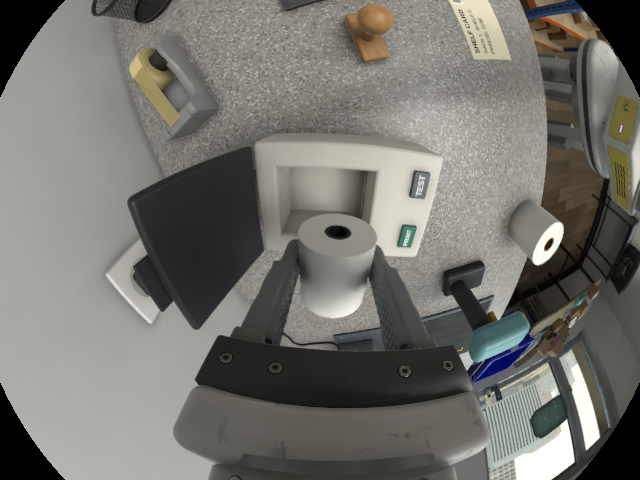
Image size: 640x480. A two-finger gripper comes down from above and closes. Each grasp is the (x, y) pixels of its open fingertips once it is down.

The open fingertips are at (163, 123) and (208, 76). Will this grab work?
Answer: Yes

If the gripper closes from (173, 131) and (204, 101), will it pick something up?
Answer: No

